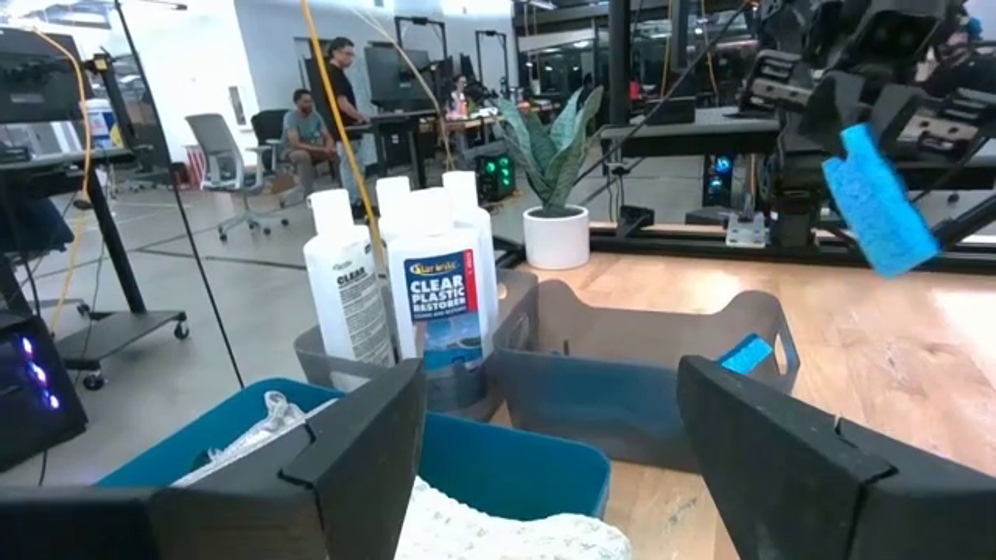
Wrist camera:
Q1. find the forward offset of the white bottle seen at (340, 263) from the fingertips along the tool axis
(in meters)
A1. about 0.245 meters

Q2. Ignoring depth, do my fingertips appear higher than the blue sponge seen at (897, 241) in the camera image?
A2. no

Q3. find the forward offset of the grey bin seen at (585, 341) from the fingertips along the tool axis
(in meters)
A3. about 0.317 meters

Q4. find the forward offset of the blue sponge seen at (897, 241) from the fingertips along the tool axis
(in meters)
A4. about 0.236 meters

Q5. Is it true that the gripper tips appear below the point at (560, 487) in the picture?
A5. no

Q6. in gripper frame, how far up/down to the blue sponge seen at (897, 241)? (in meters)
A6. 0.033 meters down

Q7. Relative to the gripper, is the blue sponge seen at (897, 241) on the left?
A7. no

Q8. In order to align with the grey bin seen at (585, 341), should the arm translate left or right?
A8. right

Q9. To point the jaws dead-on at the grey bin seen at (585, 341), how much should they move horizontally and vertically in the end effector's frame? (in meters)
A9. 0.064 meters right / 0.148 meters down

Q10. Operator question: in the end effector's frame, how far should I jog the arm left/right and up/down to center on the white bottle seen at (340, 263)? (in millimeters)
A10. 126 millimeters left / 52 millimeters down

